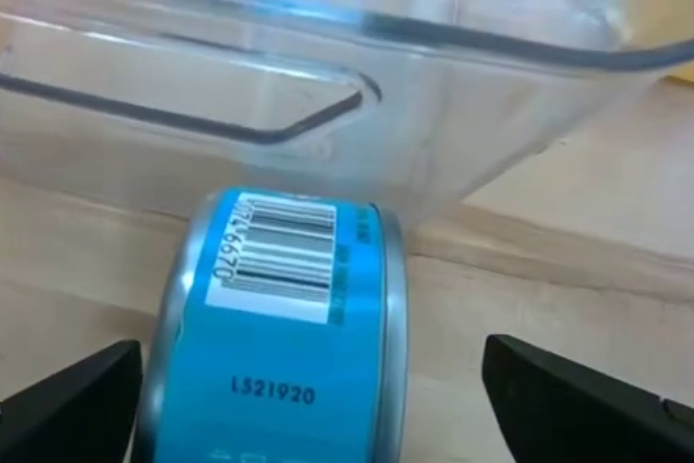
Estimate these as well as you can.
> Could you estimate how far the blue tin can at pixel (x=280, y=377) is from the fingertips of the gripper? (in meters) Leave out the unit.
0.043
